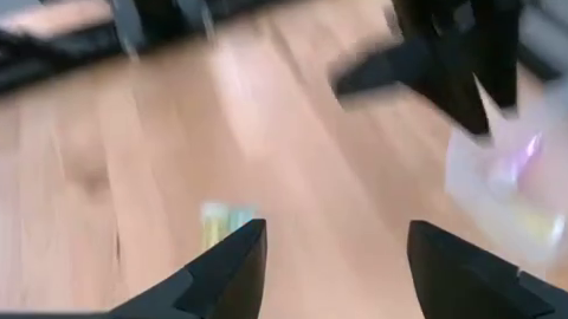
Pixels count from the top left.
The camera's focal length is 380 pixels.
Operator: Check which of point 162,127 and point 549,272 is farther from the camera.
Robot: Checking point 162,127 against point 549,272, the farther from the camera turns out to be point 162,127.
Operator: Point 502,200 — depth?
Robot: Point 502,200 is at a depth of 34.5 centimetres.
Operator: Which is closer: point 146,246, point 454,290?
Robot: Looking at point 146,246 and point 454,290, what sits nearer the lens is point 454,290.
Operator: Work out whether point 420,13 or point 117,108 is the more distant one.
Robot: Checking point 420,13 against point 117,108, the farther from the camera turns out to be point 117,108.
